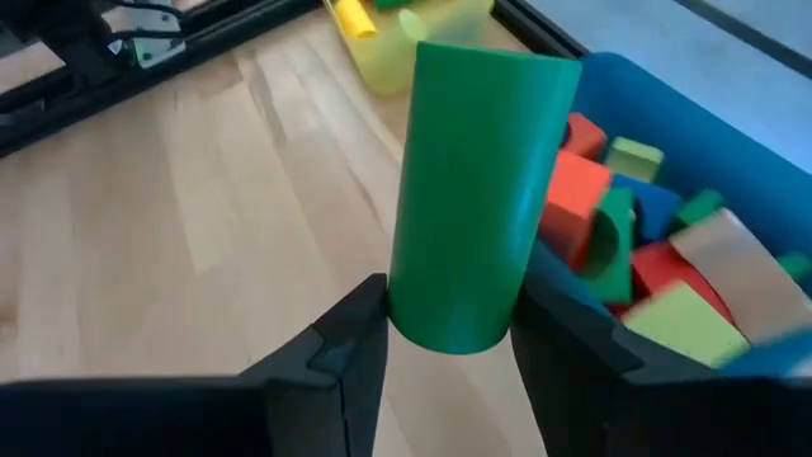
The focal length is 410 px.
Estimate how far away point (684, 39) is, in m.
1.408
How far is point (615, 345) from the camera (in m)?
0.066
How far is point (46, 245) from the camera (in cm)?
35.5
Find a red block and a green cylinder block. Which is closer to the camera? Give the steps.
Red block: at (661, 267), depth ≈ 21.7 cm
Green cylinder block: at (491, 95), depth ≈ 7.1 cm
Compare the depths: 7.1 < 21.7
Answer: green cylinder block
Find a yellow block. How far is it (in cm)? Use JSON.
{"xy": [353, 18], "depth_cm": 38.0}
